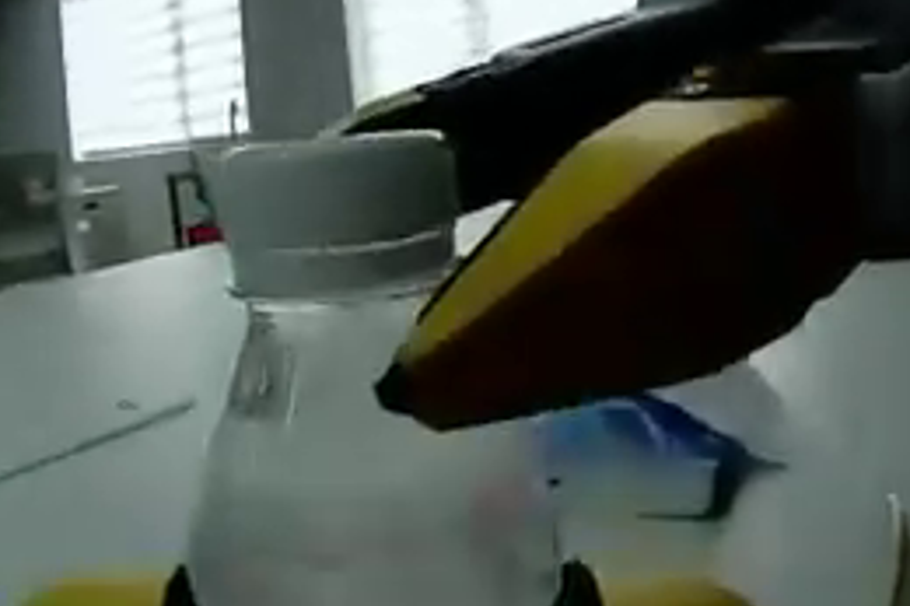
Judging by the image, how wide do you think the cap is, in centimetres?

1.7 cm.

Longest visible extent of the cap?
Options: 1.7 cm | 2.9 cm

2.9 cm

